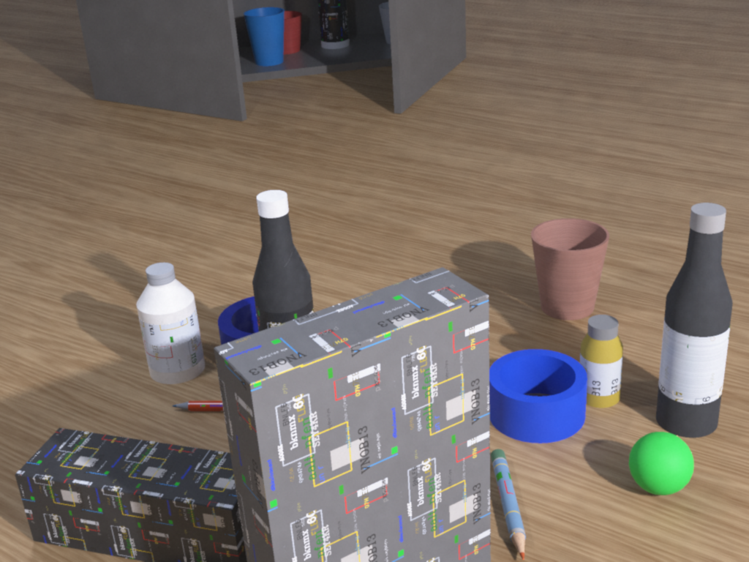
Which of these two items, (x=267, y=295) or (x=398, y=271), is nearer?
(x=267, y=295)

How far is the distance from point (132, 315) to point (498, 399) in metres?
0.516

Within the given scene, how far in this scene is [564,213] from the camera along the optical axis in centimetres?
146.9

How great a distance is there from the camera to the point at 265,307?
3.353 feet

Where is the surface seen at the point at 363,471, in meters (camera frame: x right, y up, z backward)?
(-0.008, -0.138, -0.730)

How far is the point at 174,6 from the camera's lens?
188.7cm

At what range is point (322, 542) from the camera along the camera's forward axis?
2.408 ft

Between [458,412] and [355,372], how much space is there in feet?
0.361

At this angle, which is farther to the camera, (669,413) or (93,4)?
(93,4)

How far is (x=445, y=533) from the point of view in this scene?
31.73 inches

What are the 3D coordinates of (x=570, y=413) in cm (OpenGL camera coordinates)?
(19.2, -12.9, -98.4)

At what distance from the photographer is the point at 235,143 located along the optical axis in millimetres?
1823

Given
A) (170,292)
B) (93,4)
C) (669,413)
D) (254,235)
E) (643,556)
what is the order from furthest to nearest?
1. (93,4)
2. (254,235)
3. (170,292)
4. (669,413)
5. (643,556)

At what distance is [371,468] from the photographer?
0.733m

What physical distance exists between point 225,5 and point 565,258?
0.958 m

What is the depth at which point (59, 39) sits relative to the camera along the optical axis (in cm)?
261.2

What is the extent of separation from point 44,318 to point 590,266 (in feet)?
2.238
